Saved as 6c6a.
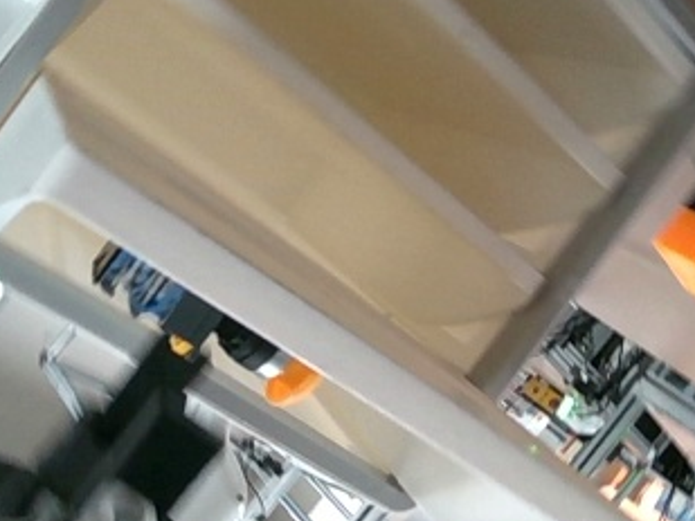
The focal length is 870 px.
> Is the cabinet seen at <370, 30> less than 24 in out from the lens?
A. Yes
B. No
A
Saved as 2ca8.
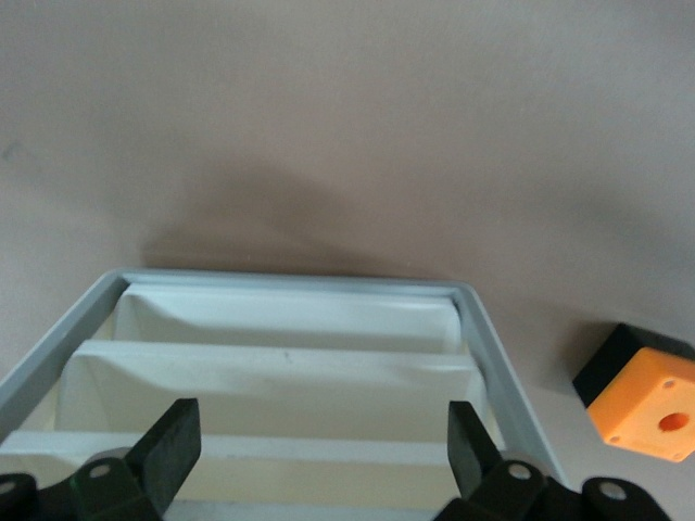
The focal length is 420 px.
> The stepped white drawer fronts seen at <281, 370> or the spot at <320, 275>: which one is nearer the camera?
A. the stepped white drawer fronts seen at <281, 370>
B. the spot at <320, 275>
A
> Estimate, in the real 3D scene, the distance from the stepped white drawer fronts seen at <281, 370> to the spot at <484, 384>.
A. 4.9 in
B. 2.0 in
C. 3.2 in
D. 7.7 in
A
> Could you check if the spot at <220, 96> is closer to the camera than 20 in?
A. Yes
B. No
A
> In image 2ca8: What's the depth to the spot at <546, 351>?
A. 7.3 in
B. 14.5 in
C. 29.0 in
B
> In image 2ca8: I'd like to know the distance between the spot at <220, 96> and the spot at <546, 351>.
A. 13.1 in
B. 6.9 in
A
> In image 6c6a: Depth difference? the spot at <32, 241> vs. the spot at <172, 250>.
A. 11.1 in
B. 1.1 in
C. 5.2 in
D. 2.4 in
C
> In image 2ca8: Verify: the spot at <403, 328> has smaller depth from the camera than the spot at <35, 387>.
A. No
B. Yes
A
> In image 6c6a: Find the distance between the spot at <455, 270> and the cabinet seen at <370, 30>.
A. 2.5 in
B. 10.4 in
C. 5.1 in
C
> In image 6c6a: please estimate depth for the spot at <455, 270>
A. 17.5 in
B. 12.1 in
A
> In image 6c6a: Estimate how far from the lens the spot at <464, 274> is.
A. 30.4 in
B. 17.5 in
B
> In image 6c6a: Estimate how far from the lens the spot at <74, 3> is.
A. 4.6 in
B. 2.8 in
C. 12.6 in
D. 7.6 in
C
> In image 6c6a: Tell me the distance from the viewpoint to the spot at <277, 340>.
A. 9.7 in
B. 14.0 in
A
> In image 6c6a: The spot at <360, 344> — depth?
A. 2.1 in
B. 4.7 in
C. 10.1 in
C
